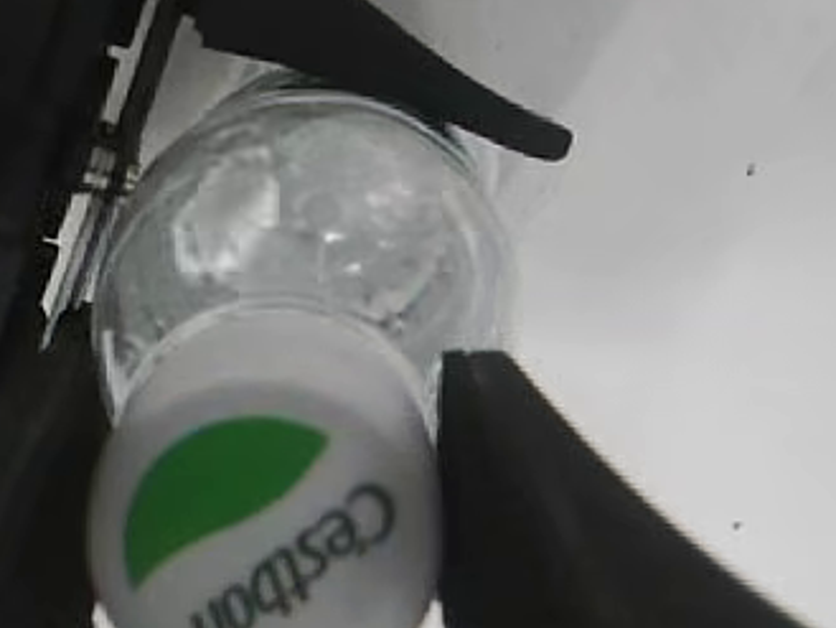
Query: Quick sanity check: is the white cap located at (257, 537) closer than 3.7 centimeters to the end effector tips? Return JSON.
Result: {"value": true}
